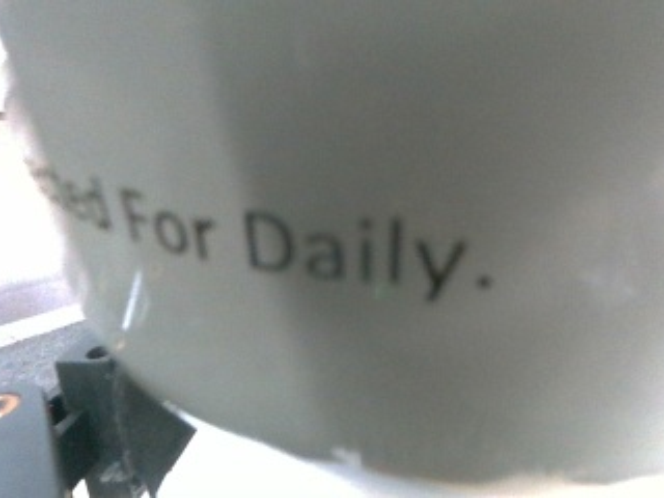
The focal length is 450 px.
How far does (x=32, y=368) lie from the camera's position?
1453 mm

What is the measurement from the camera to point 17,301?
1.525 m

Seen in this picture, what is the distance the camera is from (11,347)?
1560mm

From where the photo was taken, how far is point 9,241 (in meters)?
1.419
